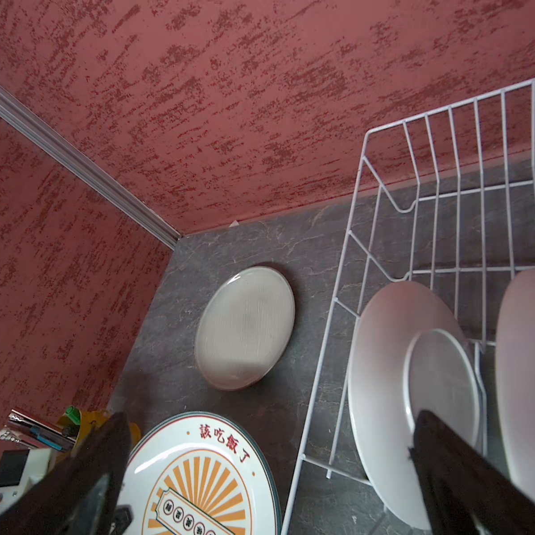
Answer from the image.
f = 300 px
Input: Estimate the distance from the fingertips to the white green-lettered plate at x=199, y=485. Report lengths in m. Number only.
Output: 0.319
